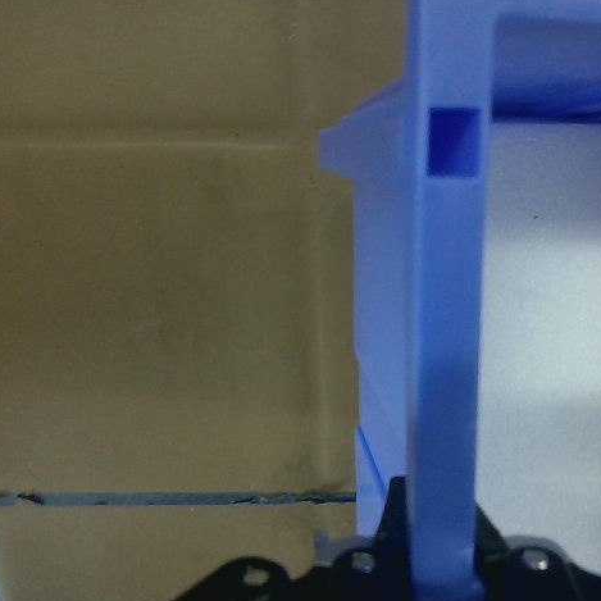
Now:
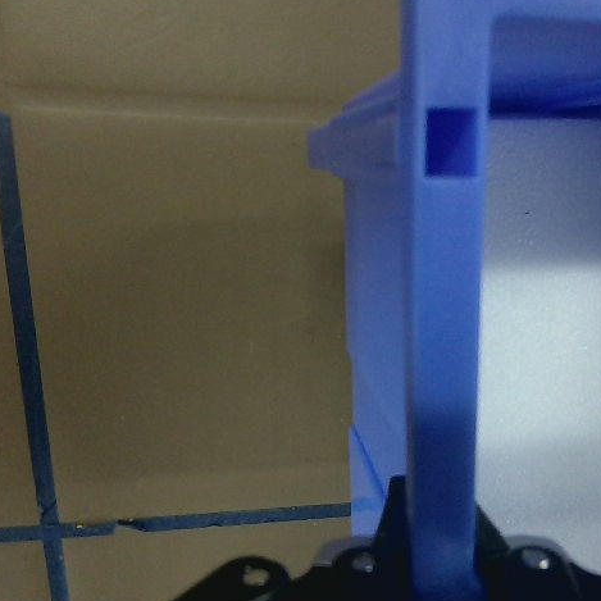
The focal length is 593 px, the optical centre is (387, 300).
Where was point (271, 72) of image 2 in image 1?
[95, 98]
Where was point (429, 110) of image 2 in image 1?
moved
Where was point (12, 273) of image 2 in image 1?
out of view
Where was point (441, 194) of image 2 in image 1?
moved
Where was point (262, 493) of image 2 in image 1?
[140, 481]
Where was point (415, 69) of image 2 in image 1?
moved
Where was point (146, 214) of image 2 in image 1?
[1, 233]
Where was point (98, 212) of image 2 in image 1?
out of view
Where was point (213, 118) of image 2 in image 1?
[48, 144]
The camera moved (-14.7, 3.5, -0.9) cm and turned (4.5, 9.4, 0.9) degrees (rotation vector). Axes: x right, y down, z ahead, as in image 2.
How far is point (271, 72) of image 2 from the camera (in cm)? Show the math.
Match in image 1: (95, 98)
Lens distortion: small
Corrected for the turn = (95, 98) rotated by (-4.5, -9.4, -0.9) degrees = (-32, 137)
Parallax in x = -32 − 271 = -303 px
Pixels from centre = -32 − 387 = -419 px
Depth = (focal length × move right − pixels from centre × move ahead) ÷ parallax = (593 × (-14.7) − (-419) × (-0.9)) ÷ (-303) = (-8717.1 − 377.1) ÷ (-303) = -9094.2 ÷ (-303) = 30.0 cm
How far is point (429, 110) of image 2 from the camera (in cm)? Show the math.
Match in image 1: it moved, so can't triangulate
Depth by eye ≈ 9.6 cm
